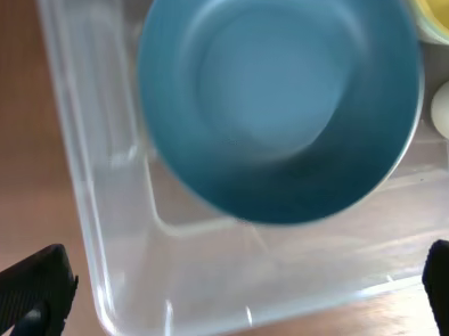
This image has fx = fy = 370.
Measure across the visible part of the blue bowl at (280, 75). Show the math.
Real span ≈ 20.4 cm
Opposite edges: (138, 75), (422, 75)
Span in pixels = 422 - 138 = 284 px
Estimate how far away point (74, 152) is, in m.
0.19
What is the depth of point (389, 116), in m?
0.29
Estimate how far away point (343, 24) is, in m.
0.30
